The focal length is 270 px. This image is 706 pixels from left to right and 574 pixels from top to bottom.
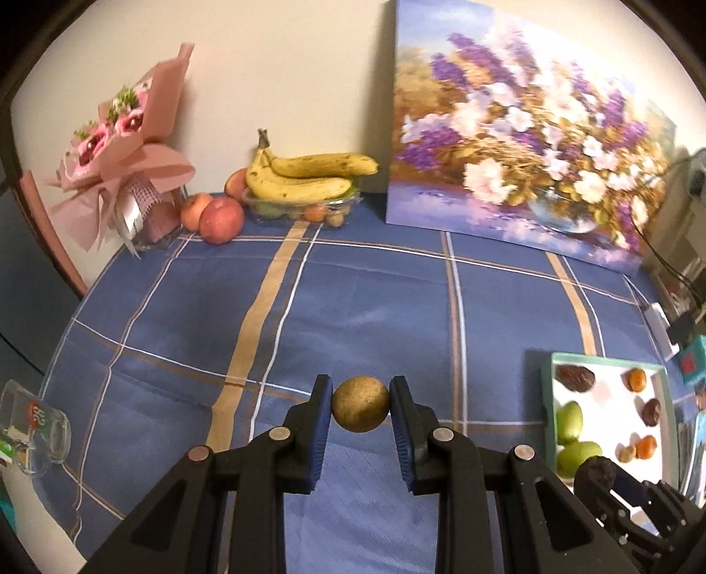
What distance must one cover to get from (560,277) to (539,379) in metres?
0.205

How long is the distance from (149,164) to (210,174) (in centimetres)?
22.3

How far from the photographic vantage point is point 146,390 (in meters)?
0.231

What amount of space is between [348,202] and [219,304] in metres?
0.240

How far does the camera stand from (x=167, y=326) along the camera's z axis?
286 millimetres

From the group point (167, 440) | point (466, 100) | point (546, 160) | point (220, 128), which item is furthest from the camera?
point (220, 128)

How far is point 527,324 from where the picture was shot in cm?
29.2

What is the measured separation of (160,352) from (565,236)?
642 millimetres

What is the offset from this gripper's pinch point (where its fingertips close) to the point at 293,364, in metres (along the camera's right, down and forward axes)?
(-0.064, 0.019, 0.133)

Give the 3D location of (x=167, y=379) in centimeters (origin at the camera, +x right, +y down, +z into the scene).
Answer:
(-21.3, 7.8, 24.3)

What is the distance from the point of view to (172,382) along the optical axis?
0.793 ft

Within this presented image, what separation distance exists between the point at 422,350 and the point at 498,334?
99mm

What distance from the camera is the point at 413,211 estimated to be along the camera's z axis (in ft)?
1.290

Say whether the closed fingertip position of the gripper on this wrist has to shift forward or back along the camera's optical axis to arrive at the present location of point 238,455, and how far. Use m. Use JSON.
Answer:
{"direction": "back", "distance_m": 0.059}

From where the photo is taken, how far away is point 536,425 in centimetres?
21.9

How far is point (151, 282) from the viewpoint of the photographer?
13.18 inches

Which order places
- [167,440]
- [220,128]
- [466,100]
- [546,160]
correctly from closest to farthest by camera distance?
[167,440] < [466,100] < [546,160] < [220,128]

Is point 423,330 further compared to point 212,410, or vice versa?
point 423,330

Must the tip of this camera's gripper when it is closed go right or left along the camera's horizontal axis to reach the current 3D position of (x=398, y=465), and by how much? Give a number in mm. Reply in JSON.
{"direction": "right", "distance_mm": 37}

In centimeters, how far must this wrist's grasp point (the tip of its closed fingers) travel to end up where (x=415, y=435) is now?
5.7

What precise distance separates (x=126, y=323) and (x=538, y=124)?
66.9 cm

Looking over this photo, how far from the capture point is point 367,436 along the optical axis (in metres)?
0.222

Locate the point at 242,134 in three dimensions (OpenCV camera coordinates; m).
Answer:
(-0.212, -0.323, 0.390)

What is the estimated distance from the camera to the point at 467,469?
0.061 metres

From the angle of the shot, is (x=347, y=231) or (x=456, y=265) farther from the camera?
(x=347, y=231)

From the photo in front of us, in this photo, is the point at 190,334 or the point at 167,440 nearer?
the point at 167,440

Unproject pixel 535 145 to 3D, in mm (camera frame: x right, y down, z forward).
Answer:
(267, -246, 284)
